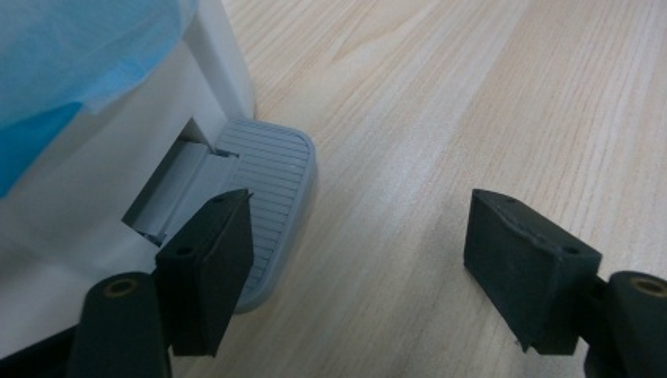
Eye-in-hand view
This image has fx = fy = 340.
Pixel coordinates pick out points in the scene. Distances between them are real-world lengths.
<question>Between point (255, 314) and point (356, 43), what's the distance? Roughly is fine.</question>
<answer>0.14 meters.</answer>
<question>Please compute the straight-line distance between the pedal seen at (261, 199) and point (19, 227). Roughly is fine.</question>
<answer>0.07 meters.</answer>
<question>distance from point (656, 185) to point (206, 185)? Roughly is fine.</question>
<answer>0.16 meters.</answer>
<question>How far is point (19, 227) from where the picture was taken? Roughly is fine.</question>
<answer>0.07 meters.</answer>
